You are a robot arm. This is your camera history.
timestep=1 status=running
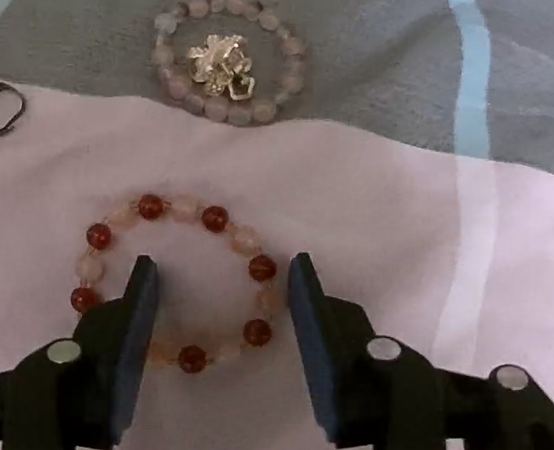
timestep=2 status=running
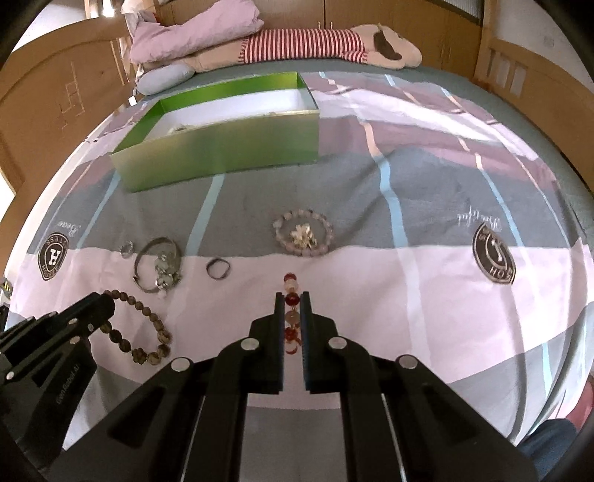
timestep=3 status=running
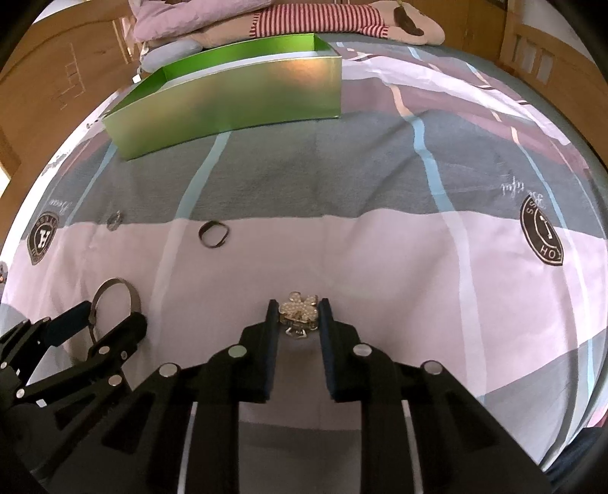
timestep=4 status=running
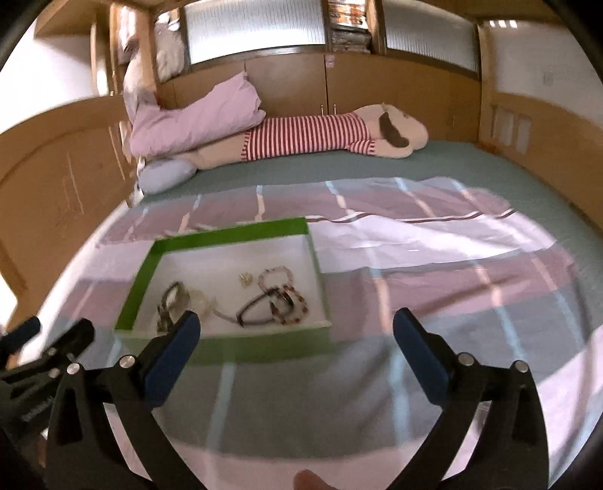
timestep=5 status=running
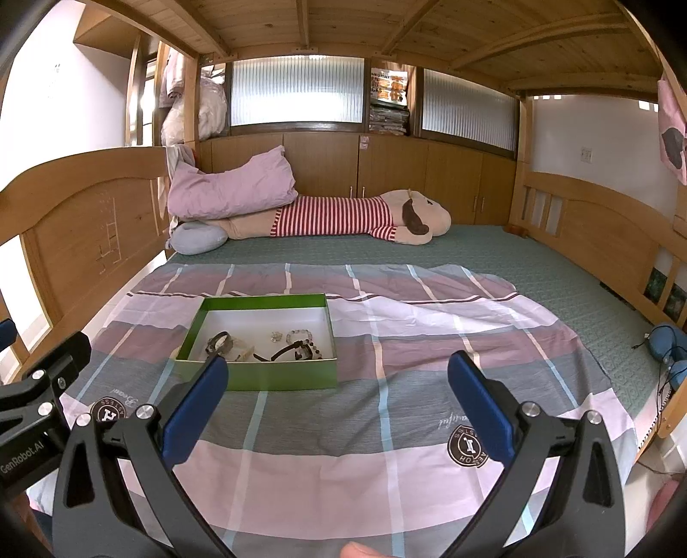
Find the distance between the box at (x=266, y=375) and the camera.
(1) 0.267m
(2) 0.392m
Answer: 2
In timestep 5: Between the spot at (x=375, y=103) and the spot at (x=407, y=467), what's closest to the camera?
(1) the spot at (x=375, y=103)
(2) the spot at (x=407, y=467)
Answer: 2
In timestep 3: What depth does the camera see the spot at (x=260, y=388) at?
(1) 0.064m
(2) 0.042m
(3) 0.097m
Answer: 1
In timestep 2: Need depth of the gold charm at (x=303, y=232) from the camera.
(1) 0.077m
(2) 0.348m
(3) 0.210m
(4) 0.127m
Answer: 3
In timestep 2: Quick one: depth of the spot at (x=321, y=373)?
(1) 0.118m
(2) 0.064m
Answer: 2
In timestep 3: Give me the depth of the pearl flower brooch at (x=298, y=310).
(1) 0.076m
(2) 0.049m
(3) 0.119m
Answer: 3
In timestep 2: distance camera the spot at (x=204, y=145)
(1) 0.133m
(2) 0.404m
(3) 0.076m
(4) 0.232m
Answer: 4
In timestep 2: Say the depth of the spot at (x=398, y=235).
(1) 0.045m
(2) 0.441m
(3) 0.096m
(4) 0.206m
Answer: 4
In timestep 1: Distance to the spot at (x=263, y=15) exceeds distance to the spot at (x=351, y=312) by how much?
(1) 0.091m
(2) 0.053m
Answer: 2
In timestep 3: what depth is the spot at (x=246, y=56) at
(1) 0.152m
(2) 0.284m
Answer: 2
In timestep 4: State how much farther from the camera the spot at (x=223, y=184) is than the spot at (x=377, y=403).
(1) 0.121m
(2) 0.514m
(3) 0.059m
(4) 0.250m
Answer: 2
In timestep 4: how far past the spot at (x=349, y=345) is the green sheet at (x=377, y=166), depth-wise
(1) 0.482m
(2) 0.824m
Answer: 1
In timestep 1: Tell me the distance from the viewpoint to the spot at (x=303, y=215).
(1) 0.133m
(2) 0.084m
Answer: 1
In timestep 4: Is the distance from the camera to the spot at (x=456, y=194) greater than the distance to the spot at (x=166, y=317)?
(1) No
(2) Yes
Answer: 2
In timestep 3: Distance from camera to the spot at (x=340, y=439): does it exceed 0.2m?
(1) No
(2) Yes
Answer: 1
